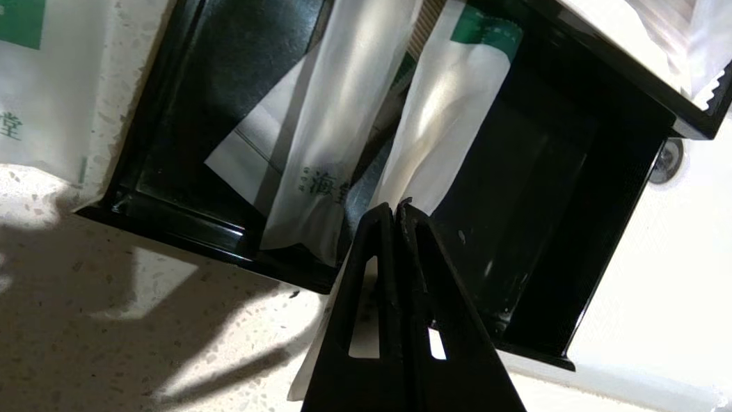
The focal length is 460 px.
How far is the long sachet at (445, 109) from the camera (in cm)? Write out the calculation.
Real size ≈ 2.9 cm
Endpoints: (410, 92), (480, 126)
Apparent size = √((480 - 410)² + (126 - 92)²) = 78 px
Distance from the camera = focal length · real size / apparent size = 460 · 2.9 / 78 = 17.1 cm
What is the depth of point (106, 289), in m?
0.194
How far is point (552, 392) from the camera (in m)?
0.294
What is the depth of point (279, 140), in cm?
18.8
